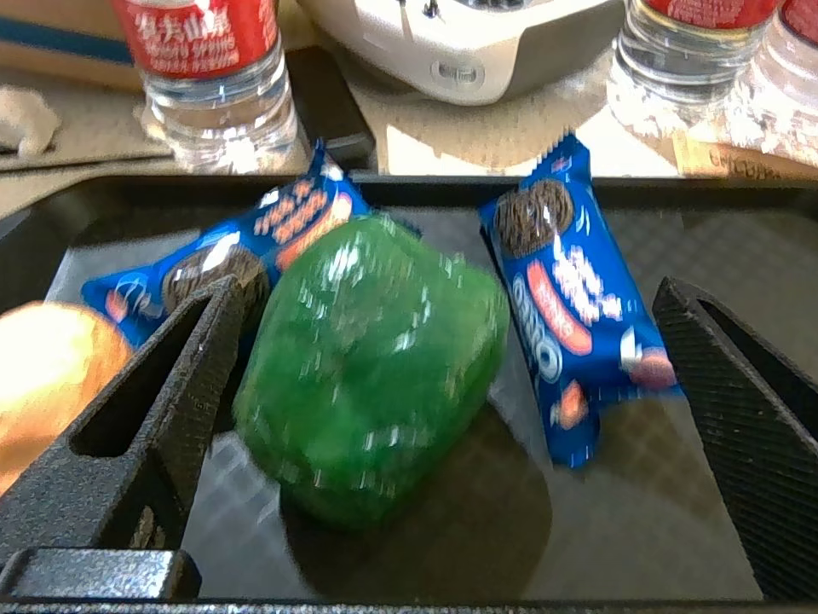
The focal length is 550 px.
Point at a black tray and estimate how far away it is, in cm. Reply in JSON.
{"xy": [519, 530], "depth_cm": 18.3}
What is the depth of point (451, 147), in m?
0.300
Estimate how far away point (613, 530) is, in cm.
18.3
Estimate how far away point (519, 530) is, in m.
0.183
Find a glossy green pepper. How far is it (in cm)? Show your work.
Pixel: (379, 348)
Edges: (264, 313), (464, 432)
Size in pixels = sqrt((464 - 264)^2 + (432 - 313)^2) = 233 px
Actual size ≈ 6.7 cm
Depth = focal length * actual size / size in pixels = 550 * 6.7 / 233 = 15.8 cm
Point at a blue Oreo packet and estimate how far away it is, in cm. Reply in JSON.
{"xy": [591, 338], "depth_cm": 18.1}
